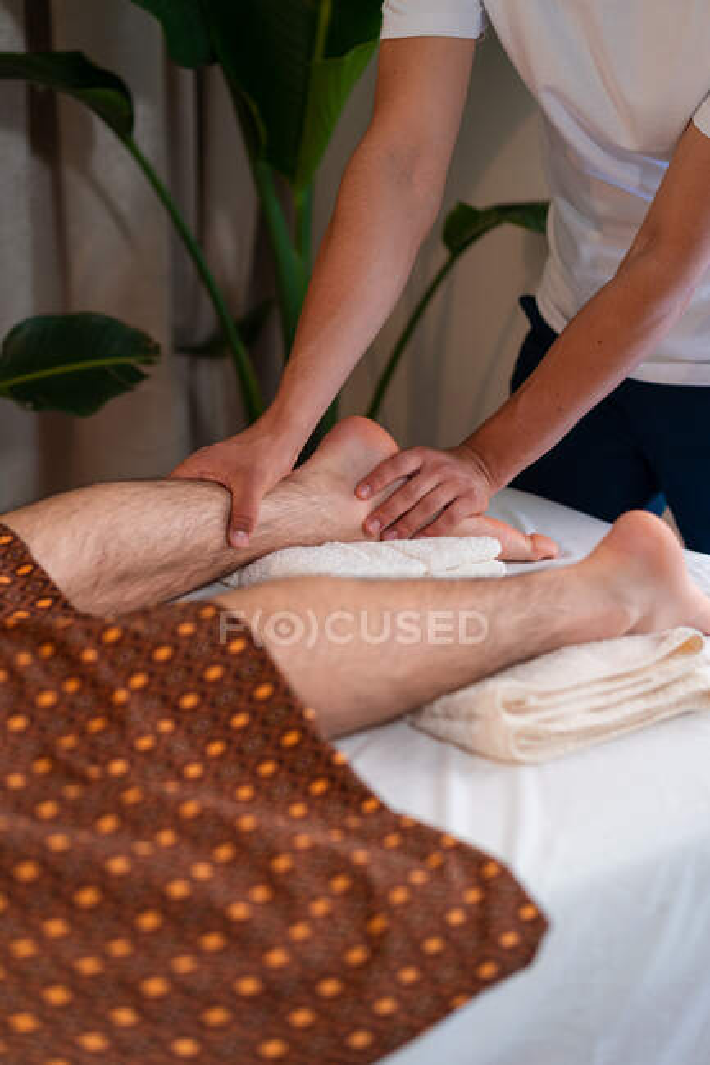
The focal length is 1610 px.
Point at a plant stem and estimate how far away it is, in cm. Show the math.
Position in the image: (210, 287)
Opposite edges: (128, 136), (263, 412)
Size in pixels = √((263 − 128)² + (412 − 136)²) = 307 px
Physical size ≈ 41.8 cm
Distance from the camera = focal length × physical size ÷ size in pixels = 1610 × 41.8 ÷ 307 = 219.2 cm
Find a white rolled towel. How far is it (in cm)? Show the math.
Position in the image: (381, 562)
Opposite edges: (223, 579), (499, 552)
Size in pixels = √((499 − 223)² + (579 − 552)²) = 277 px
Physical size ≈ 25.2 cm
Distance from the camera = focal length × physical size ÷ size in pixels = 1610 × 25.2 ÷ 277 = 146.5 cm
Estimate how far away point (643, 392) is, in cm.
166.2
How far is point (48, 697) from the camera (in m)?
1.193
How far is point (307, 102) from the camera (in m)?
1.958
